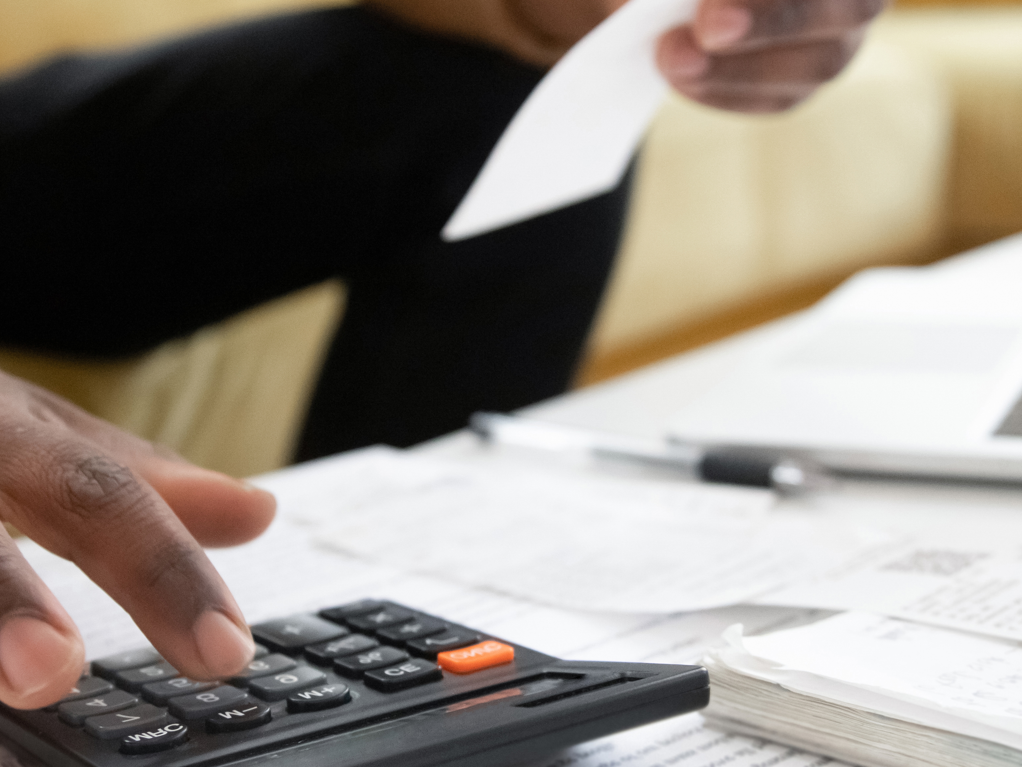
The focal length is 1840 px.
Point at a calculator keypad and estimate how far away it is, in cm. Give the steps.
Position in the image: (275, 675)
Edges: (60, 720), (506, 645)
Span in the image = √((506 − 60)² + (720 − 645)²) = 452 px
Actual span ≈ 10.2 cm
Distance = focal length × actual span / span in the image = 1840 × 10.2 / 452 = 41.5 cm
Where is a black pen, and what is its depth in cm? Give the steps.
Position in the image: (659, 455)
Edges: (469, 422), (828, 480)
Span in the image = √((828 − 469)² + (480 − 422)²) = 364 px
Actual span ≈ 12.5 cm
Distance = focal length × actual span / span in the image = 1840 × 12.5 / 364 = 63.2 cm
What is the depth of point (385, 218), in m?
0.927
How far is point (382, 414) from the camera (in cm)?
90.6
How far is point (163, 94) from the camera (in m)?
0.889
